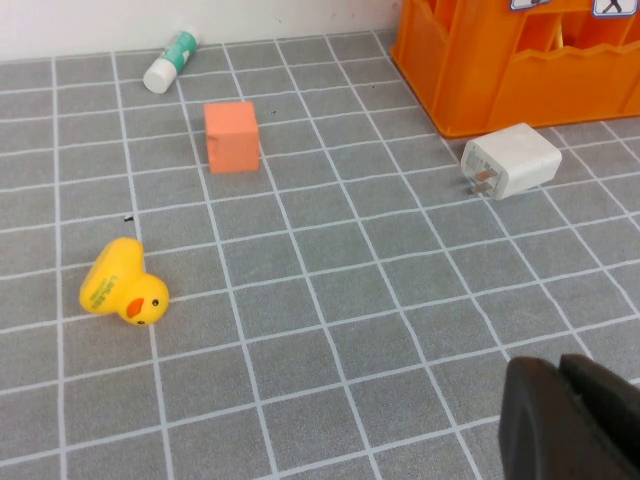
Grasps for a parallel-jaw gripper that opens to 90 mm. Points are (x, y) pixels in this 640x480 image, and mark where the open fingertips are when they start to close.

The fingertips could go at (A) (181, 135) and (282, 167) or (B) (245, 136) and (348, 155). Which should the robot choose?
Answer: A

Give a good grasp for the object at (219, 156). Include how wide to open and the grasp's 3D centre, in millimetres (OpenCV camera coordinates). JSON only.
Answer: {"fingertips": [[192, 151], [270, 146]], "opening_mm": 59, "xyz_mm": [-64, -75, 454]}

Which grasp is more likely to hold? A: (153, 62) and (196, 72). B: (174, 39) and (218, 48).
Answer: A

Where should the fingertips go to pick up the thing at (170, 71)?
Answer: [[145, 62], [201, 77]]

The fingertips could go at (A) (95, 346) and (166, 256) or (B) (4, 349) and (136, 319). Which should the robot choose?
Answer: A

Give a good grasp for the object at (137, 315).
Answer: [[63, 317], [185, 285]]

